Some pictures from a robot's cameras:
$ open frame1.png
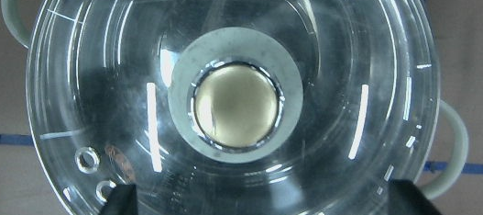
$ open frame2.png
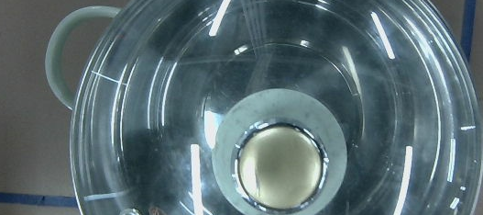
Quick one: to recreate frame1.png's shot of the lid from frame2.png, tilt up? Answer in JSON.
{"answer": "no"}
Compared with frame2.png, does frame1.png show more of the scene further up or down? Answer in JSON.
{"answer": "down"}
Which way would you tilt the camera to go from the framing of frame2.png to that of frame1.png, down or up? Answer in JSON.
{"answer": "down"}
